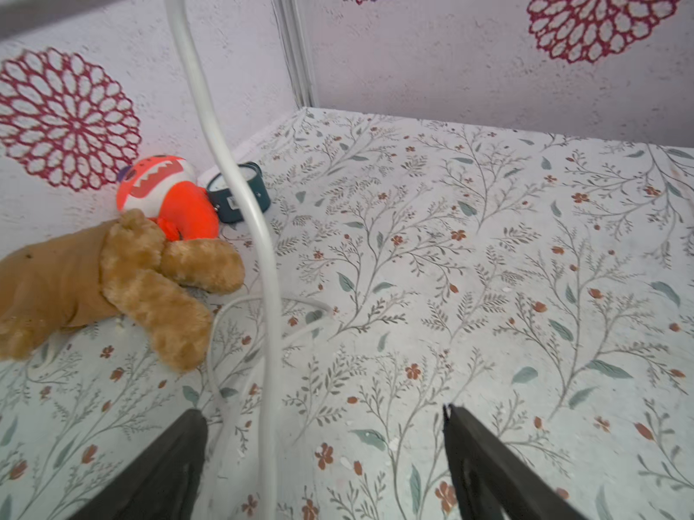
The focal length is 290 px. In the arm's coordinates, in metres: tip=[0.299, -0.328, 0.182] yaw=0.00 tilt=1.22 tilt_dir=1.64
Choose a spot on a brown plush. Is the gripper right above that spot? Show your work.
Brown plush: at (111, 269)
Spot straight below the gripper: (374, 490)
Gap right in the picture ≈ -0.245 m
Gap up in the picture ≈ 0.167 m
Picture right, in the arm's axes = (cos(yaw), sin(yaw)) = (cos(0.00), sin(0.00)) = (1.000, 0.000)
Picture up, in the arm's axes = (-sin(yaw), cos(yaw)) = (0.000, 1.000)
Move = gap right * picture right + gap up * picture up = -0.245 * (1.000, 0.000) + 0.167 * (0.000, 1.000) = (-0.245, 0.167) m
Goal = tip + move = (0.299, -0.328) + (-0.245, 0.167) = (0.054, -0.161) m
Distance to move = sqrt((-0.245)^2 + 0.167^2) = 0.297 m
Lined up (within 0.02 m)? 0.297 >= 0.02, so no
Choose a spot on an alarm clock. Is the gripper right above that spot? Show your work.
Alarm clock: at (227, 210)
Spot straight below the gripper: (374, 490)
Gap right in the picture ≈ -0.193 m
Gap up in the picture ≈ 0.328 m
Picture right, in the arm's axes = (cos(yaw), sin(yaw)) = (cos(0.00), sin(0.00)) = (1.000, 0.000)
Picture up, in the arm's axes = (-sin(yaw), cos(yaw)) = (0.000, 1.000)
Move = gap right * picture right + gap up * picture up = -0.193 * (1.000, 0.000) + 0.328 * (0.000, 1.000) = (-0.193, 0.328) m
Goal = tip + move = (0.299, -0.328) + (-0.193, 0.328) = (0.106, 0.000) m
Distance to move = sqrt((-0.193)^2 + 0.328^2) = 0.381 m
Lined up (within 0.02 m)? 0.381 >= 0.02, so no
